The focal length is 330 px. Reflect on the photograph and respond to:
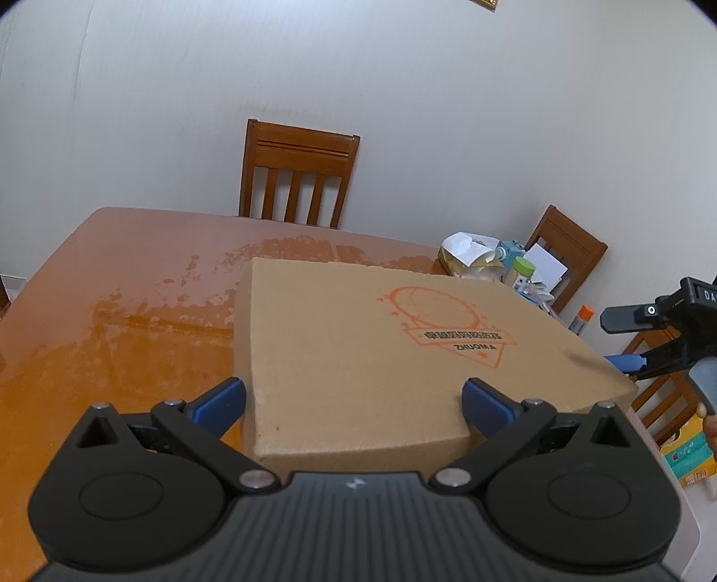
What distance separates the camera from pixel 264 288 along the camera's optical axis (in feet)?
0.686

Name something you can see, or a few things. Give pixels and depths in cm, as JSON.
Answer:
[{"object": "cardboard box", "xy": [359, 357], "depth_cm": 16.6}, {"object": "orange printed emblem", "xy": [447, 322], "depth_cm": 22.3}]

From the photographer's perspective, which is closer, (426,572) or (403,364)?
(426,572)

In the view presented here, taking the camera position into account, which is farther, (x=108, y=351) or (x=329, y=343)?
(x=108, y=351)

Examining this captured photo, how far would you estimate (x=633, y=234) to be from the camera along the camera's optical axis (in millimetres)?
913

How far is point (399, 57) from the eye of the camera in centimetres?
90.8

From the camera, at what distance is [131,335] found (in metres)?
0.305

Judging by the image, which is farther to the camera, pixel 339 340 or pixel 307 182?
pixel 307 182

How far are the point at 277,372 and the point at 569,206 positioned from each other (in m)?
1.535

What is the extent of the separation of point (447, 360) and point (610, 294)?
123.1 cm

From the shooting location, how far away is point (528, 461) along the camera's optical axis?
6.1 centimetres

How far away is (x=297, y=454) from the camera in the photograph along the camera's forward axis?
0.107m

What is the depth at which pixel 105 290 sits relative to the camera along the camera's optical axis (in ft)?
1.128

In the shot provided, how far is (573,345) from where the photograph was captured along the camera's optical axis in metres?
0.236

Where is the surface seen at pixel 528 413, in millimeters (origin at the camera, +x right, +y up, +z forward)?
(51, -34, 87)

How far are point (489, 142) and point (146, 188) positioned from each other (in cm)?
130.2

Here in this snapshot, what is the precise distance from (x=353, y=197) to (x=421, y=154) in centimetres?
30.2

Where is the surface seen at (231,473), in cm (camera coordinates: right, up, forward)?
(-2.7, -3.7, 6.1)
